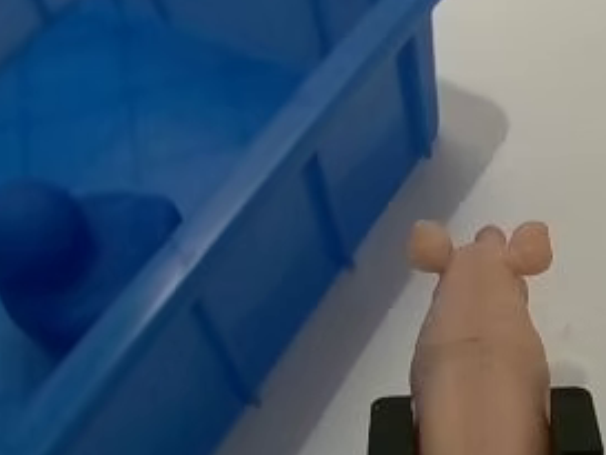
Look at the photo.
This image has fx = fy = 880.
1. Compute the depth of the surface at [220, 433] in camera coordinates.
About 23.0cm
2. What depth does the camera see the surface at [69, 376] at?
About 16.8cm
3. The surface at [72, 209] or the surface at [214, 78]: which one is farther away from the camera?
The surface at [214, 78]
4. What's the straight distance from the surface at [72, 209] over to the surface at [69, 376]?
About 8.2cm
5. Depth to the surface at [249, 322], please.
About 22.0cm
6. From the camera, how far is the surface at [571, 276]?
About 24.3cm
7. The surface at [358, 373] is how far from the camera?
About 23.7cm
